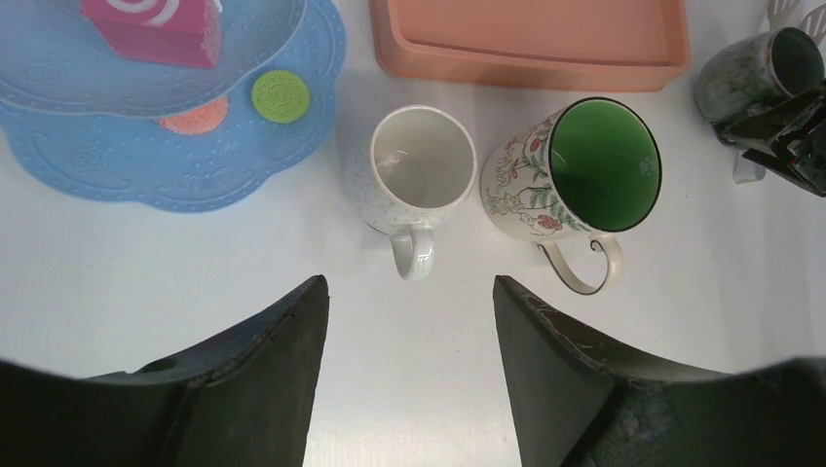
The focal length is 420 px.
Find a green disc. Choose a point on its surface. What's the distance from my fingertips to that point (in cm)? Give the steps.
Where the fingertips would meet: at (410, 284), depth ≈ 14.9 cm
Green disc: at (281, 94), depth ≈ 33.9 cm
Ahead = object depth - fingertip depth = 33.9 - 14.9 = 19.0 cm
Right of the fingertips ≈ -10.7 cm
Down from the fingertips ≈ -13.2 cm
Total distance = √(ahead² + right² + down²) = √(19.0² + (-10.7)² + (-13.2)²) = 25.5 cm
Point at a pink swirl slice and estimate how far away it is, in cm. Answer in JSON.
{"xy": [151, 25], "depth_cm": 20.1}
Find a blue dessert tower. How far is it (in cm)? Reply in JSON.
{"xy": [175, 156], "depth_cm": 31.9}
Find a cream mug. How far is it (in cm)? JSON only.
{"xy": [412, 165], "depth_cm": 36.8}
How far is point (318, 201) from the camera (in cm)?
35.2
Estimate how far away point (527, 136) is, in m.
0.327
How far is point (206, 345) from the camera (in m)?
0.085
